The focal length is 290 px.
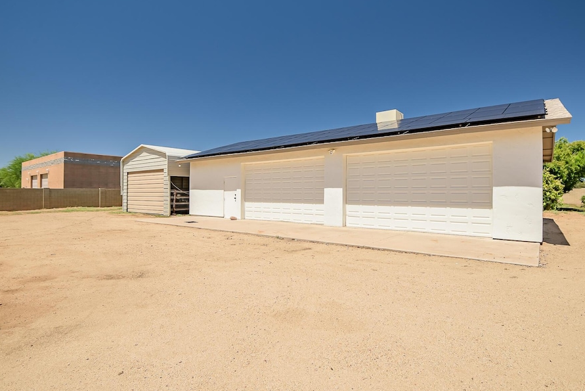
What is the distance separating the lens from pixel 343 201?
10.8m

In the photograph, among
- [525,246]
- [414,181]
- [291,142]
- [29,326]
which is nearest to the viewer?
[29,326]

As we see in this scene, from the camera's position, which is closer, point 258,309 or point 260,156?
point 258,309

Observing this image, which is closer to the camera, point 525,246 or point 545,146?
point 525,246

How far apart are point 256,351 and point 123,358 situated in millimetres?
1108

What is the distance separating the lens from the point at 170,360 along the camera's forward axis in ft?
8.03

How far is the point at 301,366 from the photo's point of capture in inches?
90.5

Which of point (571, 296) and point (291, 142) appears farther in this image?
point (291, 142)

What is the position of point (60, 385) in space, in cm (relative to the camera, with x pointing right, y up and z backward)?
(-166, -136, -215)

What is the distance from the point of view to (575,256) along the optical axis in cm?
575

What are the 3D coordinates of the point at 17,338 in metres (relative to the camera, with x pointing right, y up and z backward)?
(-2.63, -1.37, -2.91)

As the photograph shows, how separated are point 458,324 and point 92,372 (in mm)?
3327

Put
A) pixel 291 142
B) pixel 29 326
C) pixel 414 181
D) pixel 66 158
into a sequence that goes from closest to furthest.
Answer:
pixel 29 326, pixel 414 181, pixel 291 142, pixel 66 158

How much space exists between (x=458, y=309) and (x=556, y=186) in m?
20.2

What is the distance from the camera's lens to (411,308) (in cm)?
336

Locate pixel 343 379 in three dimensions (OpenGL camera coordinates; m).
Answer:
(0.38, -1.36, -2.10)

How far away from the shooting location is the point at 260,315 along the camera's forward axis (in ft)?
10.8

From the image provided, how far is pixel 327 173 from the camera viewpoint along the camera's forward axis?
1121 centimetres

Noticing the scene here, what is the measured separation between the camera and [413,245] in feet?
22.8

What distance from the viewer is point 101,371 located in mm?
2311

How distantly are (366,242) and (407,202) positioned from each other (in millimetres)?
3000

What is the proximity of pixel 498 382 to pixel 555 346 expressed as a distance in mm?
972

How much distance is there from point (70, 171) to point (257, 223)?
2954 centimetres
